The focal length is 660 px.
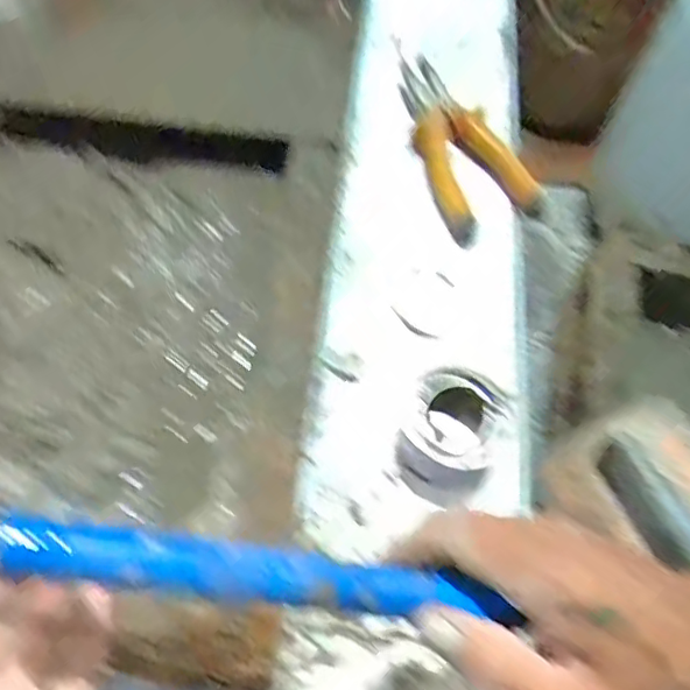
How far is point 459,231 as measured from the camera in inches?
21.68

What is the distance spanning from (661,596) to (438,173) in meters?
0.402

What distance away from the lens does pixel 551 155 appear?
810 mm

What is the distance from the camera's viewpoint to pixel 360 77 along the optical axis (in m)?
0.635

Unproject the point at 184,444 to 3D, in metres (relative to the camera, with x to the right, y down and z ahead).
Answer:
(-0.131, 0.082, 0.538)

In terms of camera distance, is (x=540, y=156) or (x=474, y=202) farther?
(x=540, y=156)

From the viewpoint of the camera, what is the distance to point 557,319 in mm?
685

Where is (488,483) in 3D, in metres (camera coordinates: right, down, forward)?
(0.097, 0.093, 0.445)

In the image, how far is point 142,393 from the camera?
554 mm

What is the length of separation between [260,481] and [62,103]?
0.438 metres

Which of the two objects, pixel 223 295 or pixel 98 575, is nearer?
pixel 98 575

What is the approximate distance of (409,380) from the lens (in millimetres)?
481

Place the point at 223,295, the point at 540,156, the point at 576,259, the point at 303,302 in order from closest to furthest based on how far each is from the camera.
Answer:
the point at 303,302, the point at 223,295, the point at 576,259, the point at 540,156

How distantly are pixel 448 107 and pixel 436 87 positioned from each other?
23mm

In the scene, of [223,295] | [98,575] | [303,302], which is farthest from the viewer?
[223,295]

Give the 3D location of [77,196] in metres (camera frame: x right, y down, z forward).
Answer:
(-0.256, -0.142, 0.629)

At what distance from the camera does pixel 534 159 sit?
855 millimetres

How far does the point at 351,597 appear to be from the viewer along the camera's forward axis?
24.5 centimetres

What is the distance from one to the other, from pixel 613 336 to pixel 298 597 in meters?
0.453

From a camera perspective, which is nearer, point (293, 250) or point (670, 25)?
point (293, 250)

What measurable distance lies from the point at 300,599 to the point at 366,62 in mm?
546

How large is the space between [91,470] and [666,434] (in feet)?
1.498

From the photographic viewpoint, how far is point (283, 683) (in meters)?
0.398
